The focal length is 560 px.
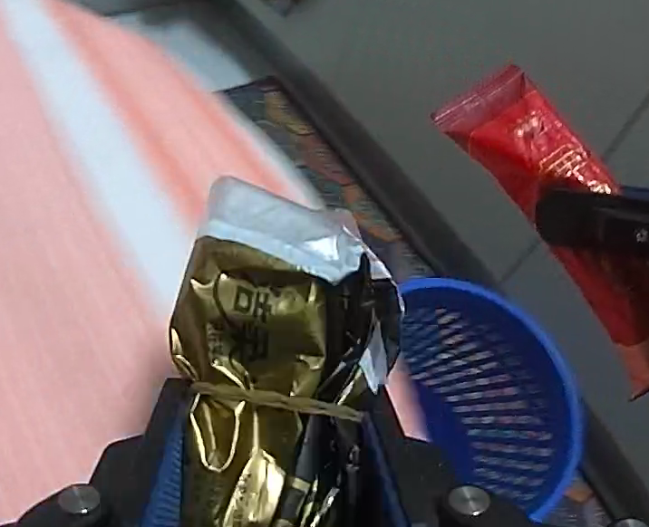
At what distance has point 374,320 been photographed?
11.4 centimetres

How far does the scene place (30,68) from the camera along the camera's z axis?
0.243 metres

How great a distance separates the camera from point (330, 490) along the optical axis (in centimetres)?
9.9

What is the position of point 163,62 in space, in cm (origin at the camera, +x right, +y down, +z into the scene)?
(-8.4, -10.6, 27.2)

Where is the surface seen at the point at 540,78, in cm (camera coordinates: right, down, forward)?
(25.4, -21.0, 58.5)

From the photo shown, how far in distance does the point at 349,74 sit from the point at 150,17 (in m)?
0.505

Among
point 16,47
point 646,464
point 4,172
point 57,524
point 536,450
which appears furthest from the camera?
point 646,464

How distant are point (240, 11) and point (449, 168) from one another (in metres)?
0.565

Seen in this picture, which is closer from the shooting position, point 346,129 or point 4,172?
point 4,172

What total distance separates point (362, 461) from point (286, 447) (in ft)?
0.048

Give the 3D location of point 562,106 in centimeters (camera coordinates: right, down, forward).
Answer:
(27.5, -17.5, 57.7)

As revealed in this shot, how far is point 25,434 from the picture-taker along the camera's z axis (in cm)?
15.6

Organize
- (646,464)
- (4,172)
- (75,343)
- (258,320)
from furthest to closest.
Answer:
(646,464)
(4,172)
(75,343)
(258,320)

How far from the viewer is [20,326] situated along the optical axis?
17.6 centimetres

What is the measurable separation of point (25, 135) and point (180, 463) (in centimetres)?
19.0

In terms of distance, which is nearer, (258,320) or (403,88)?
(258,320)

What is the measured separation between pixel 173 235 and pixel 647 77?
0.509 metres

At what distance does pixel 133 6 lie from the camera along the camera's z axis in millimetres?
1019

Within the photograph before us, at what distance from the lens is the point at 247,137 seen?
10.22 inches

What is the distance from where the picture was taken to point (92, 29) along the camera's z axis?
0.893 ft

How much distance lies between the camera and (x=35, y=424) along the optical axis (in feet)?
0.523

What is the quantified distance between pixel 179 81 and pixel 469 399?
0.509 meters
